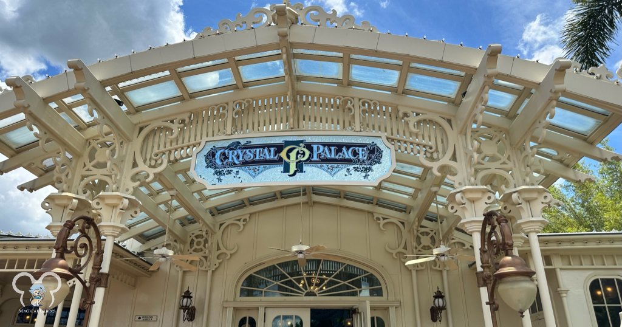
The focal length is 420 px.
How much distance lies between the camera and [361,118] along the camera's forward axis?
587 cm

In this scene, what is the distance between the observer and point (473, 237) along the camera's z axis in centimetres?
503

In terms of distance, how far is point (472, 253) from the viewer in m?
10.1

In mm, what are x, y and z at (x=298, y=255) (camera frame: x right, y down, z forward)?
(-219, 1617, 7410)

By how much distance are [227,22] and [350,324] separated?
7.37 meters

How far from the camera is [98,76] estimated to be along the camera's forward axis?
522 centimetres

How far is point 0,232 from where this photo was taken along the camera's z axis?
925 cm

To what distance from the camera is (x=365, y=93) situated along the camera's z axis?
587 centimetres

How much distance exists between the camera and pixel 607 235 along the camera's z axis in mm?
7090

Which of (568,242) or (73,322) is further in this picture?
(568,242)

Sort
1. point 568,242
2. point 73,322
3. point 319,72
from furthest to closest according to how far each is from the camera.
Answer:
point 568,242
point 319,72
point 73,322

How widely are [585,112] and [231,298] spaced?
26.5 feet

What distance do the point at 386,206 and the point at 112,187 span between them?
6.86 meters

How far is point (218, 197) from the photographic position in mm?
9859

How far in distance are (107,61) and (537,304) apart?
8.18 m

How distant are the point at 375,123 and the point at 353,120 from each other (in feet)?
0.99

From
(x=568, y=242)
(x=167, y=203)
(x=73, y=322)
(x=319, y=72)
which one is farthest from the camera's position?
(x=167, y=203)

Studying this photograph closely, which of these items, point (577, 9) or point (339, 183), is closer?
point (339, 183)

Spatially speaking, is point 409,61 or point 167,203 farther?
point 167,203

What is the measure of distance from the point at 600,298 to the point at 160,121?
7659 mm

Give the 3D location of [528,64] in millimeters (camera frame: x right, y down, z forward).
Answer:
(2487, -1127, 4816)

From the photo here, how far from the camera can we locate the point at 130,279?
33.0 ft

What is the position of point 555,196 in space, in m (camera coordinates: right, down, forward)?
(11.17, 1.48, 19.27)
